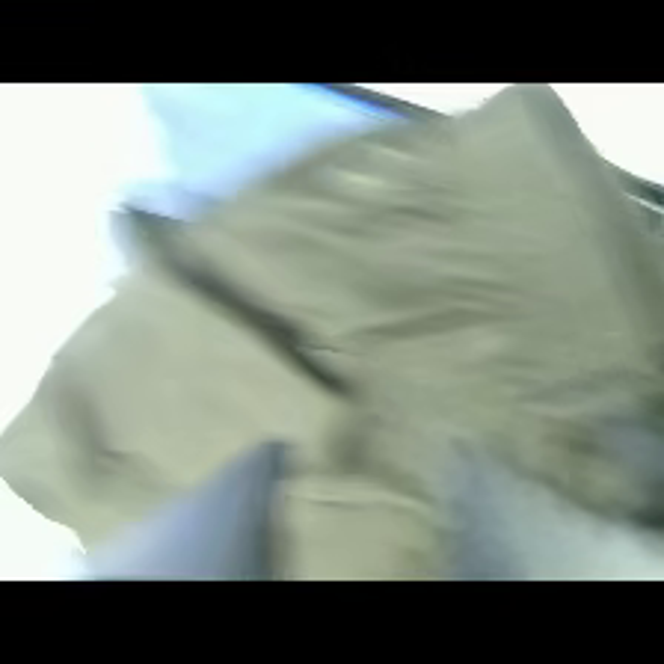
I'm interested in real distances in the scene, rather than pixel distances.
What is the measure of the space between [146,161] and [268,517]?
0.44m

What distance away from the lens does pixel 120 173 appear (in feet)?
1.72

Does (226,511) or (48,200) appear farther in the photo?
(48,200)

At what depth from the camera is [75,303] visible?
0.58m

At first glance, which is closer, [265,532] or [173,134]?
[265,532]

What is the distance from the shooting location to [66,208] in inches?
22.00

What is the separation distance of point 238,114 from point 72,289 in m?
0.21

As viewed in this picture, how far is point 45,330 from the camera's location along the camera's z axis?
0.60 meters

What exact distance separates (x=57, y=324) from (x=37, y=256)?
2.40 inches

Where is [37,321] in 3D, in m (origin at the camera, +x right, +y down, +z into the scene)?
(-0.224, -0.041, 0.603)

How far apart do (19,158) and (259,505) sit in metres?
0.54

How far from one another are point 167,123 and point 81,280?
6.05 inches

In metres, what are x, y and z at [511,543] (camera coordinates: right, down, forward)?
(0.035, 0.028, 0.106)

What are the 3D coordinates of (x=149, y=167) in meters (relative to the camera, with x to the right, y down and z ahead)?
(-0.105, -0.150, 0.510)

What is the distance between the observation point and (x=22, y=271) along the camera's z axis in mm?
599

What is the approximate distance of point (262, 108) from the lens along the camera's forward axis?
1.491 feet

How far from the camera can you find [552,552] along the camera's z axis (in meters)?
0.10

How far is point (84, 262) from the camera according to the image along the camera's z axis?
0.56 m

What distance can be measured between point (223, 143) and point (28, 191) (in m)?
0.20

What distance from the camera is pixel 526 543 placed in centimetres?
10.6
